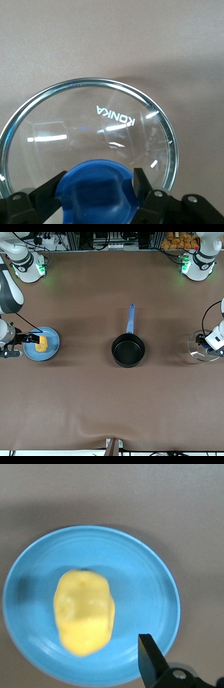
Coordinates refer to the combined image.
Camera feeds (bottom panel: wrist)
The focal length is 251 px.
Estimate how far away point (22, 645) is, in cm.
31.5
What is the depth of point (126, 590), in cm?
27.9
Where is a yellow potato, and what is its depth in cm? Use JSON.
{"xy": [84, 610], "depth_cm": 23.7}
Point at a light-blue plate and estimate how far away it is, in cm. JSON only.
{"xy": [148, 581], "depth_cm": 27.0}
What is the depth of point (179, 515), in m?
0.26
